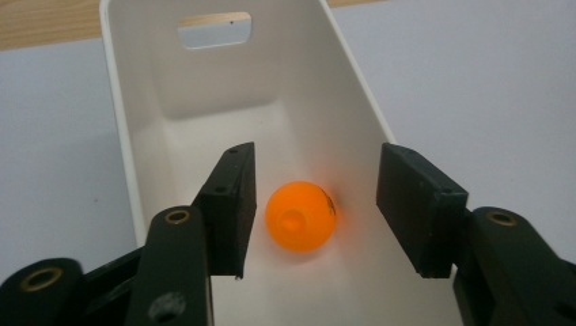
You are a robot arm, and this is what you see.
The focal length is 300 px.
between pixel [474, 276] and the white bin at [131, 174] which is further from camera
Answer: the white bin at [131, 174]
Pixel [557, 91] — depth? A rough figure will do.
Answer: around 29 centimetres
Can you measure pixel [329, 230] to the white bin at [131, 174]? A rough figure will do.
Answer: around 11 centimetres
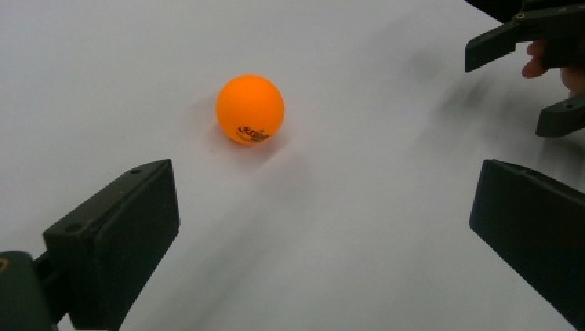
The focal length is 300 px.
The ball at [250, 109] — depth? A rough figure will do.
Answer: around 16 centimetres
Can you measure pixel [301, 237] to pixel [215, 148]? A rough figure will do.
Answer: around 7 centimetres
